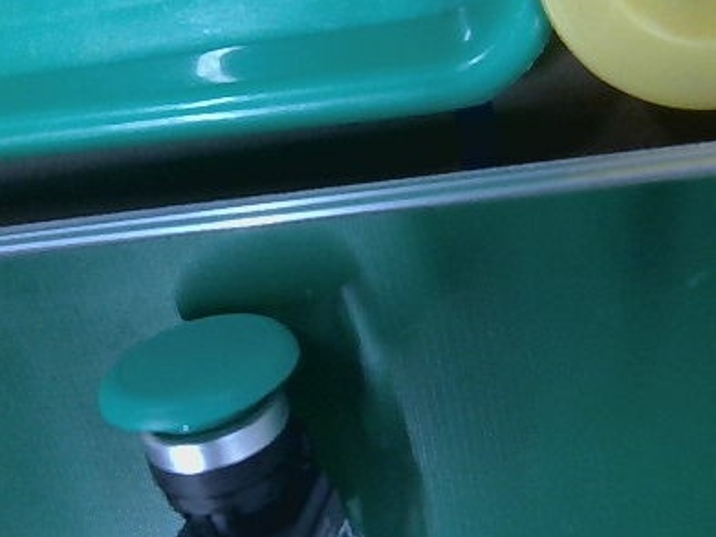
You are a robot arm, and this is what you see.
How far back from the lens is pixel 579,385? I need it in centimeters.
16.2 centimeters
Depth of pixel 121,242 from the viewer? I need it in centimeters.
17.9 centimeters
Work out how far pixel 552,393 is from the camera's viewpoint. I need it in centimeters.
16.4 centimeters
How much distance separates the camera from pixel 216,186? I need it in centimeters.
24.7 centimeters
